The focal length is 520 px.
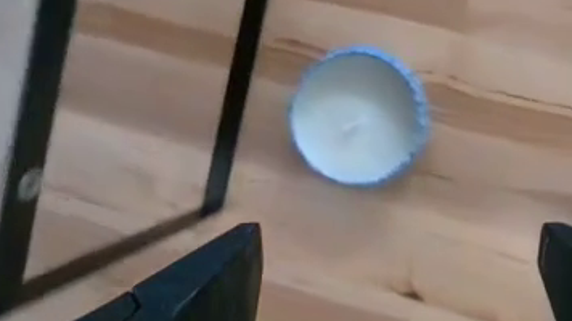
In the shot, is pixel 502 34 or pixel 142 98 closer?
pixel 502 34

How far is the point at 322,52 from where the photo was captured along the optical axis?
0.264 metres

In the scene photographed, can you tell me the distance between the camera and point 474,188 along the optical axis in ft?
0.815

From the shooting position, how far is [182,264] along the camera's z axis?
0.286ft

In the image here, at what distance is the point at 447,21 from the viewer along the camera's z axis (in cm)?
24.4

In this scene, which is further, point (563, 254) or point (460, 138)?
point (460, 138)

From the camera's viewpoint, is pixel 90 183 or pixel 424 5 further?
pixel 90 183

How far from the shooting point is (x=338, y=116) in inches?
9.12

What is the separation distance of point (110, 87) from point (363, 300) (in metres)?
0.180

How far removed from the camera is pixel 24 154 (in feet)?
0.458

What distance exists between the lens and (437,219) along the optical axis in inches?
10.04

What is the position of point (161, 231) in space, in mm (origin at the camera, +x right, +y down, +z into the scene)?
(-67, 39, 299)

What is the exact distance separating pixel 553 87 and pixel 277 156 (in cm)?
14.2

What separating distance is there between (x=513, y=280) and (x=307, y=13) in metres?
0.170

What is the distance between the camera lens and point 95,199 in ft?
1.014

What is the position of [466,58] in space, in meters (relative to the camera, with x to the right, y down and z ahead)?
(0.088, -0.050, 0.243)

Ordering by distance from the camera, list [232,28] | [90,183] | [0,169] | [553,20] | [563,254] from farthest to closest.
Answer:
[90,183]
[232,28]
[553,20]
[0,169]
[563,254]

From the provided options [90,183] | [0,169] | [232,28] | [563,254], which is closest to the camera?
[563,254]

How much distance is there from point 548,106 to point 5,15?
8.53 inches

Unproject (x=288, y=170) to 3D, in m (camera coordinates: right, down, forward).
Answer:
(0.002, 0.005, 0.276)

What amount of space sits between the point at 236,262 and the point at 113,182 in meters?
0.232

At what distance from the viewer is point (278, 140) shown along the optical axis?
275 millimetres

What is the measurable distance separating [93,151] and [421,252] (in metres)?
0.189
